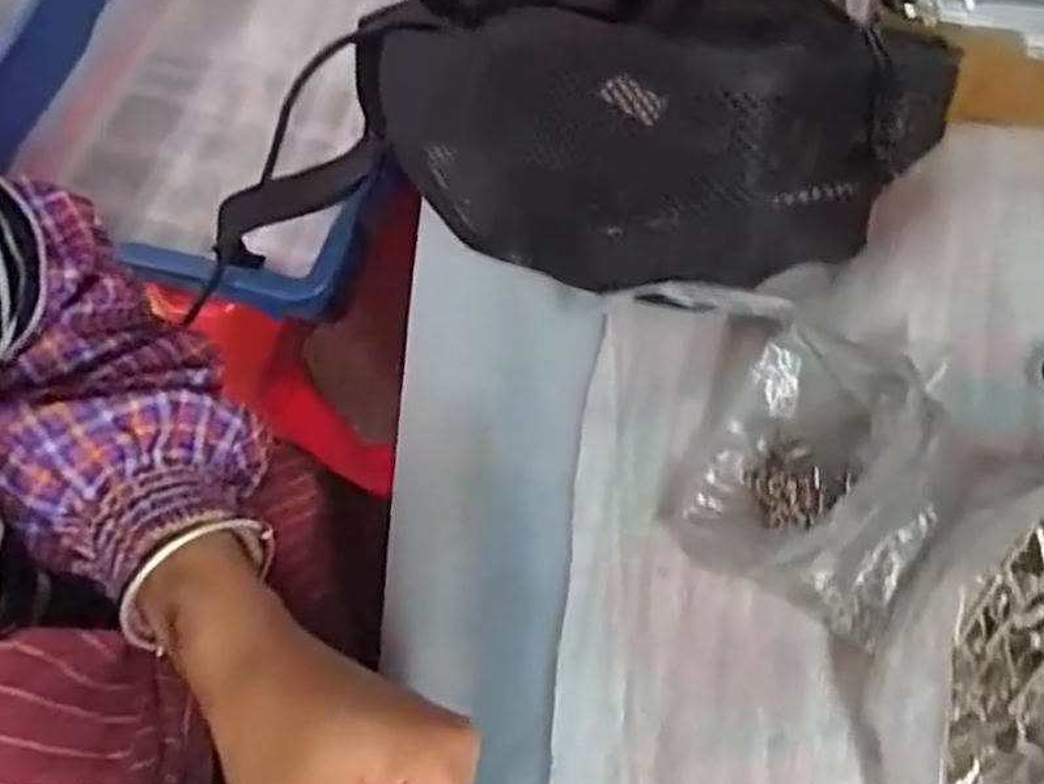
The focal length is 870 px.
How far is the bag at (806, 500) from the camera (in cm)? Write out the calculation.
Opposite edges: (895, 353), (755, 583)
Physical span ≈ 11.0 cm
Span in the image = √((895 - 755)² + (583 - 353)²) = 269 px
Depth = focal length · physical span / span in the image = 870 · 11.0 / 269 = 35.6 cm
